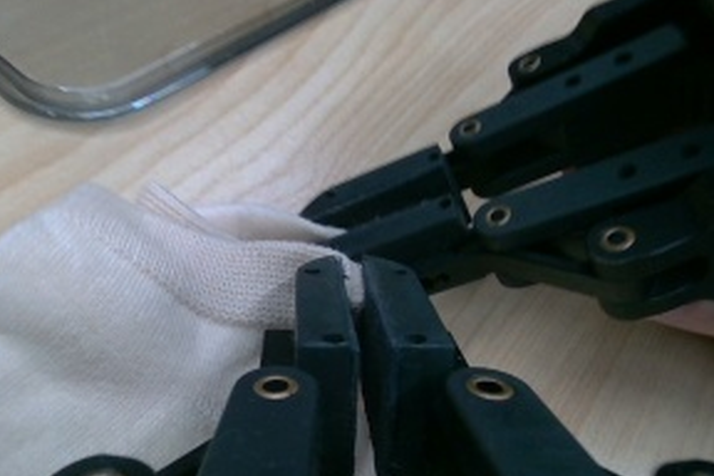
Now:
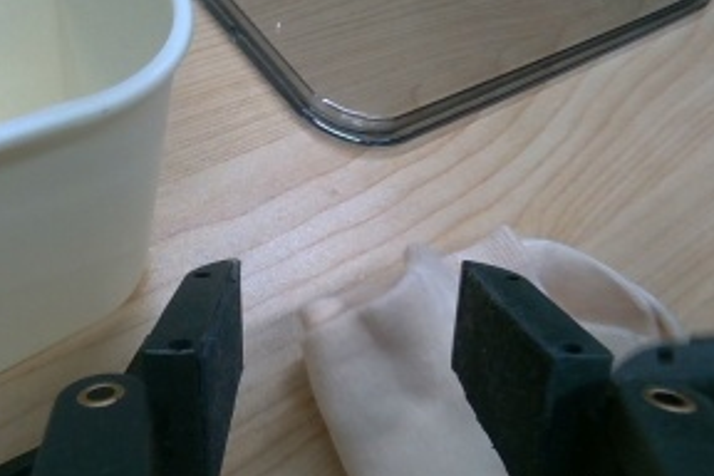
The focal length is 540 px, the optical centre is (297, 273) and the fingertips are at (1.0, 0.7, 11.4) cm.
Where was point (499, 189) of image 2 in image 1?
[267, 138]
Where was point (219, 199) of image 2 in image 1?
out of view
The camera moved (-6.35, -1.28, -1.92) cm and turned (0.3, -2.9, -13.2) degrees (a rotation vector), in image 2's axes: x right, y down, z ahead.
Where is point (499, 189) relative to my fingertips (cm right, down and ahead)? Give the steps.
Match in image 1: (267, 138)
Lens distortion: small
Corrected for the turn = (267, 138) rotated by (-0.3, 2.9, 13.2) degrees = (325, 141)
Disparity in x = 325 - 499 = -174 px
Pixels from centre = 325 - 297 = 28 px
Depth = (focal length · move right - pixels from centre · move ahead) / disparity = (540 · (-6.35) - 28 · (-1.92)) / (-174) = (-3429 - (-53.76)) / (-174) = -3375.24 / (-174) = 19.4 cm
Right of the camera = (x - centre x) · depth / focal length = (499 - 297) · 19.4 / 540 = 7.3 cm
Down from the camera = (y - centre y) · depth / focal length = (189 - 273) · 19.4 / 540 = -3.0 cm
From the fingertips = (right, down, depth) - fingertips = (7.3, -3.0, 19.4) - (1.0, 0.7, 11.4) = (6.3, -3.7, 8.0) cm
If I closed now, would that point be between the fingertips? no
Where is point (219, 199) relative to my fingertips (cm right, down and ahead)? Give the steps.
Match in image 1: out of view, so can't triangulate
Estimated depth ≈ 16.1 cm
Right of the camera = (x - centre x) · depth / focal length = (219 - 297) · 16.1 / 540 = -2.3 cm
Down from the camera = (y - centre y) · depth / focal length = (199 - 273) · 16.1 / 540 = -2.2 cm
From the fingertips = (right, down, depth) - fingertips = (-2.3, -2.2, 16.1) - (1.0, 0.7, 11.4) = (-3.3, -2.9, 4.7) cm
If I closed now, would that point be between the fingertips? no
